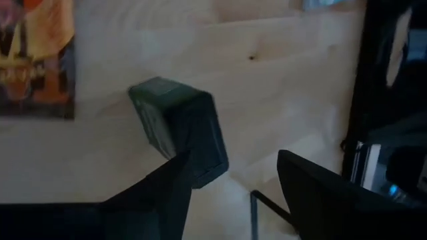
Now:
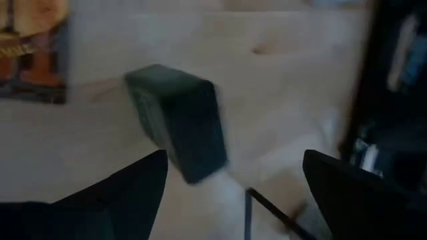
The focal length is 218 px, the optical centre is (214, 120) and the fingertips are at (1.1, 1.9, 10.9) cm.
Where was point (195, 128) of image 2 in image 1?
[195, 136]
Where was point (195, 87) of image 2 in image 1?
[194, 98]
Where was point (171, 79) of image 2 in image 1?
[171, 91]
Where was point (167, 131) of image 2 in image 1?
[170, 139]
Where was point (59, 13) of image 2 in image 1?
[66, 36]
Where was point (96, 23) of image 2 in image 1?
[99, 43]
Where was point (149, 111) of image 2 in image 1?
[152, 121]
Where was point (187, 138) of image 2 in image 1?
[189, 146]
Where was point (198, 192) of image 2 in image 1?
[205, 194]
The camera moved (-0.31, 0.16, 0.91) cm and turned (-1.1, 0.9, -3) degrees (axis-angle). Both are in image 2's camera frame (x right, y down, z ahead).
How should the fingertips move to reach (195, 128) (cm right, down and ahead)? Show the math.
Same point in image 1: (195, 136)
Lens distortion: small
Corrected for the turn = (195, 136) rotated by (1.1, -0.9, 3) degrees = (191, 131)
Disparity in x = 191 − 195 = -4 px, too small to triangulate
Depth ≈ 11.9 cm
Right of the camera = (x − centre x) × depth / focal length = (195 − 214) × 11.9 / 218 = -1.0 cm
Down from the camera = (y − centre y) × depth / focal length = (128 − 120) × 11.9 / 218 = 0.4 cm
From the fingertips = (right, down, depth) − fingertips = (-1.0, 0.4, 11.9) − (1.1, 1.9, 10.9) = (-2.1, -1.5, 1.0) cm
Between the fingers? maybe
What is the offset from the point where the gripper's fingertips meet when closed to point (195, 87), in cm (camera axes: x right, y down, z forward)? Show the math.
Same point in image 1: (194, 98)
Lens distortion: small
Corrected for the turn = (194, 98) rotated by (1.1, -0.9, 3) degrees = (192, 93)
Disparity in y = 93 − 87 = 6 px, too small to triangulate
Depth ≈ 11.4 cm
Right of the camera = (x − centre x) × depth / focal length = (195 − 214) × 11.4 / 218 = -1.0 cm
Down from the camera = (y − centre y) × depth / focal length = (87 − 120) × 11.4 / 218 = -1.7 cm
From the fingertips = (right, down, depth) − fingertips = (-1.0, -1.7, 11.4) − (1.1, 1.9, 10.9) = (-2.1, -3.6, 0.5) cm
Between the fingers? no
